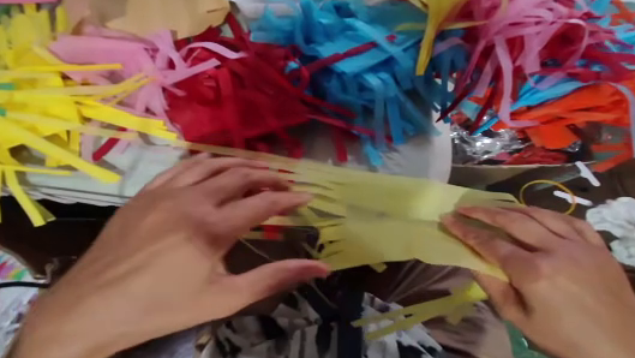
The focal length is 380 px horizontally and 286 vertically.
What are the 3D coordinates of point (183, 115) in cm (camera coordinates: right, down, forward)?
(-13.1, -8.2, 35.9)

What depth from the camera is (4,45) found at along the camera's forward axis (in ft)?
1.347

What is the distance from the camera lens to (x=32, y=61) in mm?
360

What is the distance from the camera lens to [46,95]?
0.361 meters

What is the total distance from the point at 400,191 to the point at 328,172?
70mm

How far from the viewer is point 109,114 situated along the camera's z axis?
0.367 m

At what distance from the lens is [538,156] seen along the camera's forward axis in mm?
980

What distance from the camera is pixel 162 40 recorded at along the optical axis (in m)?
0.378

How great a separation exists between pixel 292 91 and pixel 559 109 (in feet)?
0.819

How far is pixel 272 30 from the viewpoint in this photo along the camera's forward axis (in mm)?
350

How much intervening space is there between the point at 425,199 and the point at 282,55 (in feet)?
0.724

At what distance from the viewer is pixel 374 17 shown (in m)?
0.356

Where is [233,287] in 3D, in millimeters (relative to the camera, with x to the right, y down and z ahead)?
(-46, 77, 209)

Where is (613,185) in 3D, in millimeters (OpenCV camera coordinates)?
(467, 12, 610)

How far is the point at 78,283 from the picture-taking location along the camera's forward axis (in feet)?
0.630
